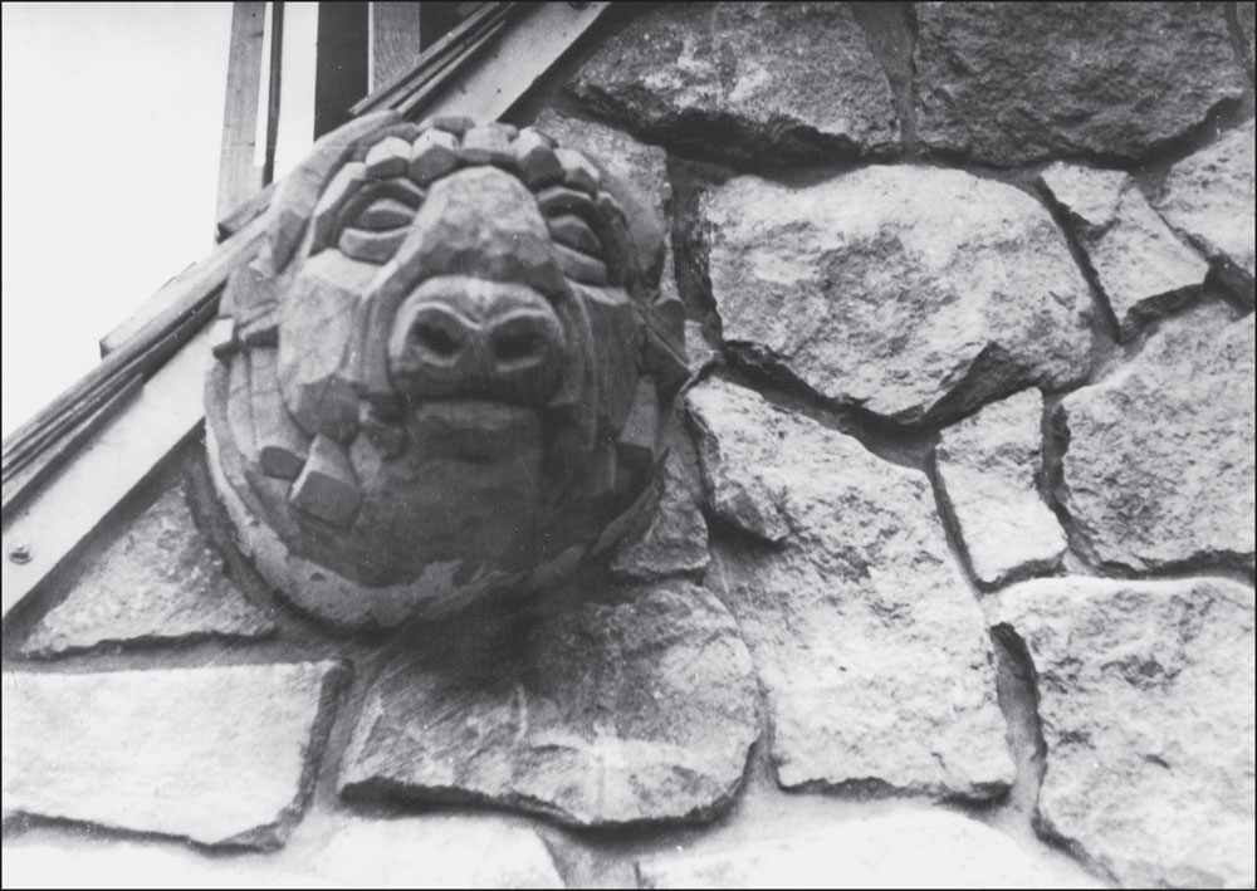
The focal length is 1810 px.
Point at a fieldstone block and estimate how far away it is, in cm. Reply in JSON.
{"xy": [571, 716], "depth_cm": 203.1}
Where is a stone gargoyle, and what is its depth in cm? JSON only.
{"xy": [440, 370], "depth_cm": 174.4}
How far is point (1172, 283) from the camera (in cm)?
241.5
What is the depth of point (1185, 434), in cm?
230.0
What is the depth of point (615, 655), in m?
2.083
